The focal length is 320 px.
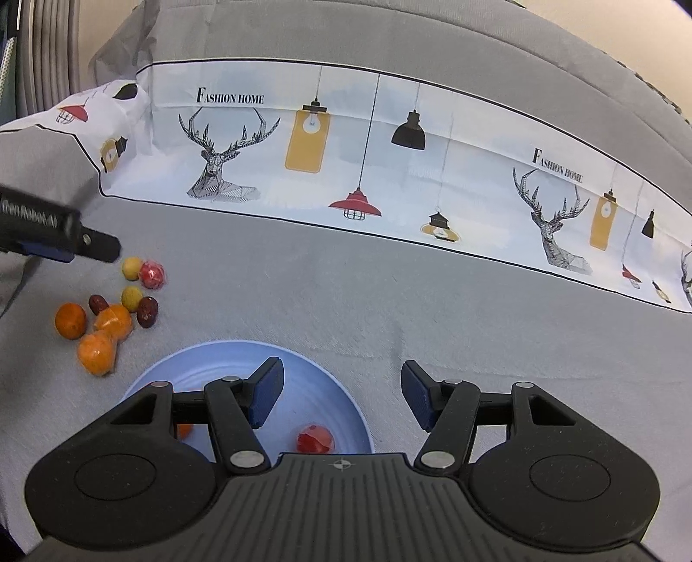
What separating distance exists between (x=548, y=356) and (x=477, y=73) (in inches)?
18.08

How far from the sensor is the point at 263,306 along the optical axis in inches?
12.94

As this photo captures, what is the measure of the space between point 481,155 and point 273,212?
1.190 ft

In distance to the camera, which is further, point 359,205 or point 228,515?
point 359,205

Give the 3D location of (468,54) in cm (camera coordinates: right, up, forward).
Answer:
(21.2, 39.7, 41.0)

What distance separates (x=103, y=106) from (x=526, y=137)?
75.9cm

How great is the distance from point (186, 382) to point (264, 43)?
528 mm

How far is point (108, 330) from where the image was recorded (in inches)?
9.64

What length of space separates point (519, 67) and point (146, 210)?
667mm

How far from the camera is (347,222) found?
0.47m

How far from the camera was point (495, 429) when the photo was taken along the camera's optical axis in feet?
0.82

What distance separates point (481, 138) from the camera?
48.0cm

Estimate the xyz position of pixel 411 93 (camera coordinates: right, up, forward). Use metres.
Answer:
(0.116, 0.326, 0.460)

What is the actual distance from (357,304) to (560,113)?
522mm

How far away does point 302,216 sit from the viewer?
459 millimetres

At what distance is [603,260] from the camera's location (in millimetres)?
513

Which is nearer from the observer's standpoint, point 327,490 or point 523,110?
point 327,490

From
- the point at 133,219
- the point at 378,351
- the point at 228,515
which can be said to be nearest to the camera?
the point at 228,515

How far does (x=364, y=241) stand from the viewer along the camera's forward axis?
437 mm

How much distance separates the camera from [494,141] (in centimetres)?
47.8

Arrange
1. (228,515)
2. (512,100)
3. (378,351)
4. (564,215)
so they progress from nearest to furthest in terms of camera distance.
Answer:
(228,515), (378,351), (512,100), (564,215)

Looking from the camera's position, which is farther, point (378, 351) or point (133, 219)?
point (133, 219)

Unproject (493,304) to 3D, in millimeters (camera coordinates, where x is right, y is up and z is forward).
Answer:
(191, -18, 380)
